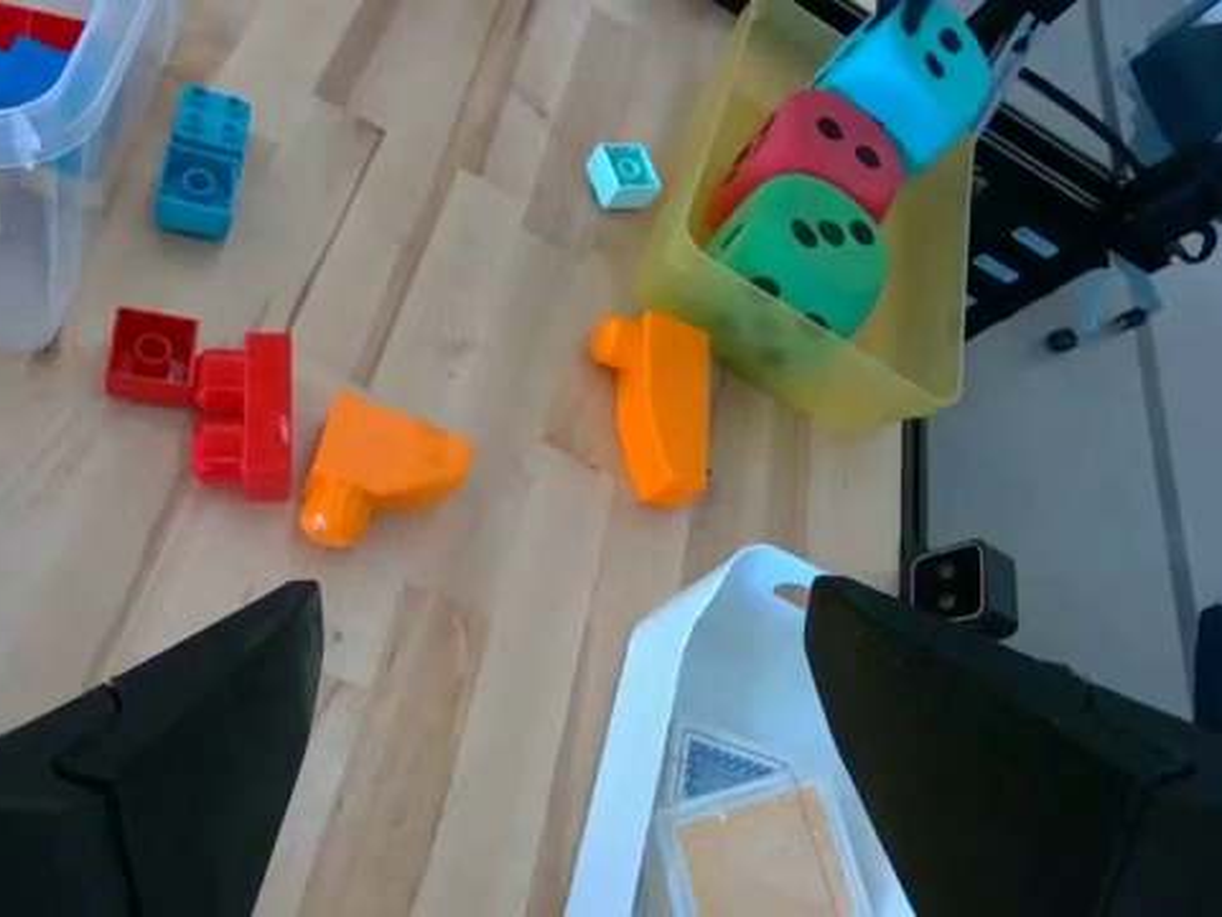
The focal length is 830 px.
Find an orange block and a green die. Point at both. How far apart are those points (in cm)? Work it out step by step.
Orange block: pixel (390, 462), depth ~ 34.1 cm
Green die: pixel (798, 240), depth ~ 42.6 cm
Gap in the image plane ~ 23.1 cm
Depth gap = 42.6 - 34.1 = 8.5 cm
Straight-line distance = sqrt(gap in the image plane**2 + depth gap**2) = sqrt(23.1**2 + 8.5**2) = 24.6 cm
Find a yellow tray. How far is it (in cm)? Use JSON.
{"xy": [871, 380], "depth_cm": 44.4}
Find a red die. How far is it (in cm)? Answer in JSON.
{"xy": [821, 141], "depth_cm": 45.9}
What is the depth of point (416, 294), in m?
0.42
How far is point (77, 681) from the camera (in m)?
0.29
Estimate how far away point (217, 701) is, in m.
0.07
